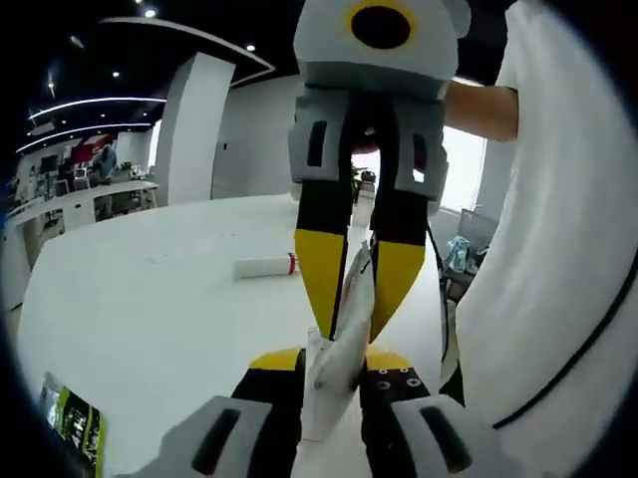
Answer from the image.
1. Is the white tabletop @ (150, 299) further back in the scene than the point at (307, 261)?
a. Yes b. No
a. Yes
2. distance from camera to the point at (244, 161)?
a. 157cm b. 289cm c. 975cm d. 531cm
b. 289cm
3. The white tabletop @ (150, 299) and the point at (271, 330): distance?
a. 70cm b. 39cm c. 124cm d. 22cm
d. 22cm
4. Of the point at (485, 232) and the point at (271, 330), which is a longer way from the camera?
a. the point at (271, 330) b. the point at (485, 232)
b. the point at (485, 232)
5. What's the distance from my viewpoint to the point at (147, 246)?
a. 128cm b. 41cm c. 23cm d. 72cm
b. 41cm
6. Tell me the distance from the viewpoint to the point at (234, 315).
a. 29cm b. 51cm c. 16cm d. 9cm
a. 29cm
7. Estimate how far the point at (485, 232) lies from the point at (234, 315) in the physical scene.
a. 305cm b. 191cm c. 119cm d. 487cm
b. 191cm
